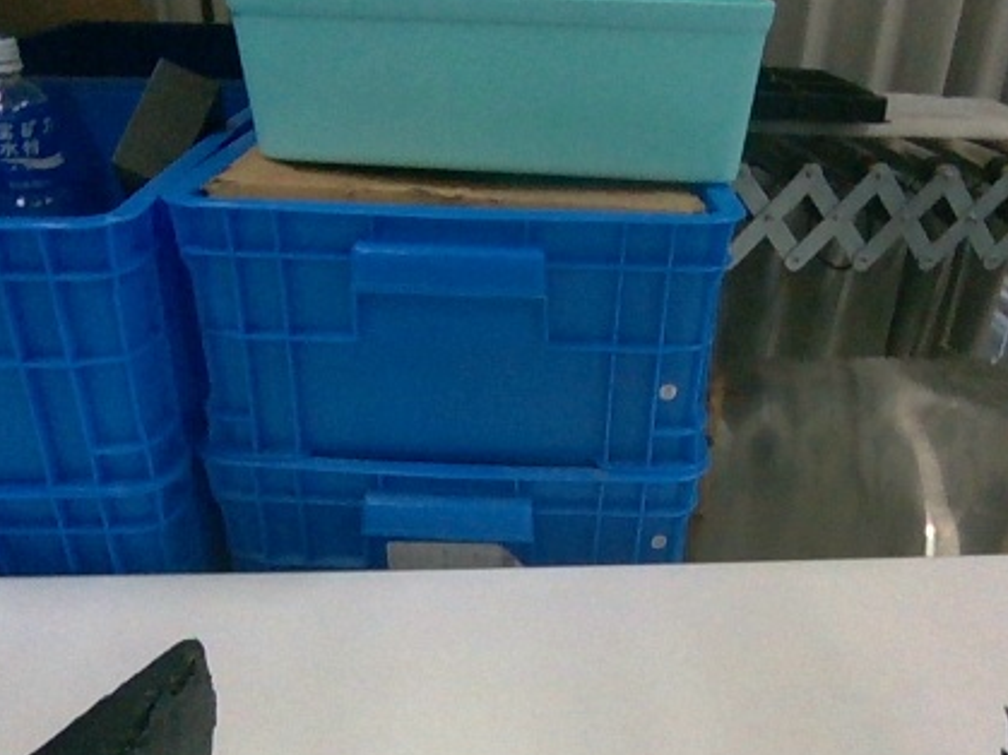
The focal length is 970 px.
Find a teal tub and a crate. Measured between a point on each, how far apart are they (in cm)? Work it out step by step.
Teal tub: pixel (609, 78), depth ≈ 54.9 cm
Crate: pixel (299, 513), depth ≈ 60.6 cm
Offset in the image plane ≈ 31.6 cm
Depth offset = 60.6 - 54.9 = 5.7 cm
Distance = sqrt(offset in the image plane^2 + depth offset^2) = sqrt(31.6^2 + 5.7^2) = 32.1 cm
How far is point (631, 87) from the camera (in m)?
0.552
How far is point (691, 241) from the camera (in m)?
0.527
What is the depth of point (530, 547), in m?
0.615
